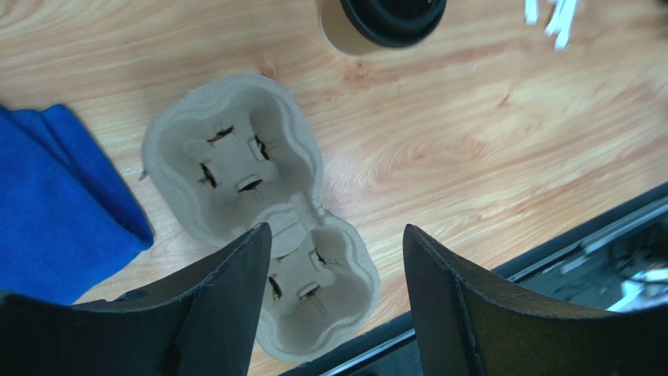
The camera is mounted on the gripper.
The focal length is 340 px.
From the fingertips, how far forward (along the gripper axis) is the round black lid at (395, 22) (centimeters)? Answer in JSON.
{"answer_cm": 16.1}
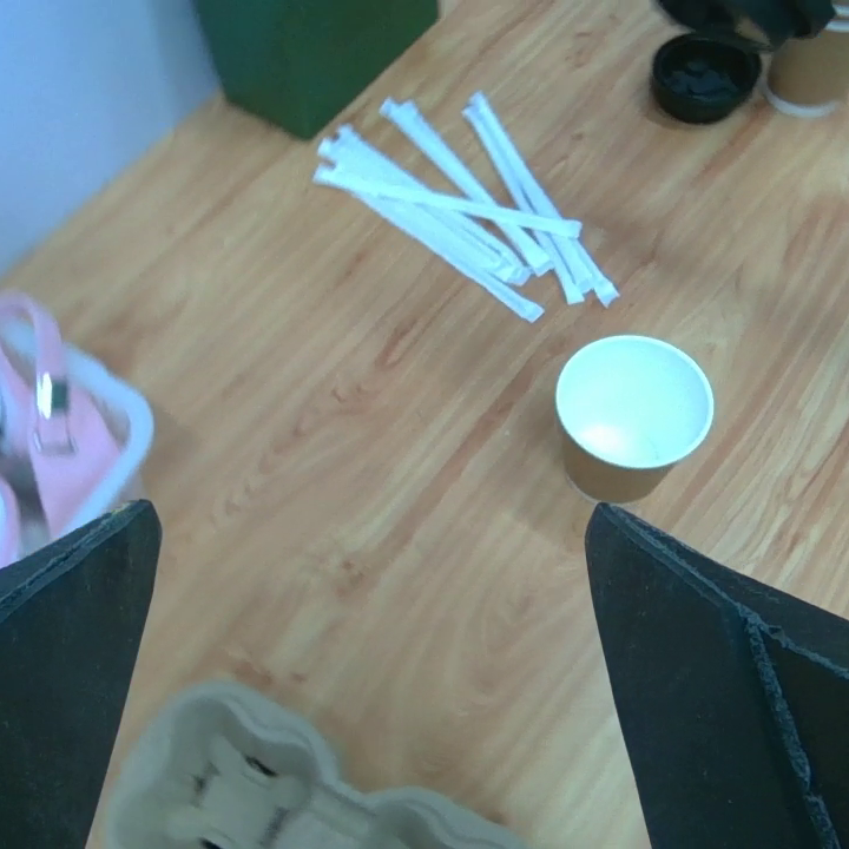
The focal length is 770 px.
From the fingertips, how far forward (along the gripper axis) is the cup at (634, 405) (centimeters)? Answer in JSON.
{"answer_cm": 22.4}
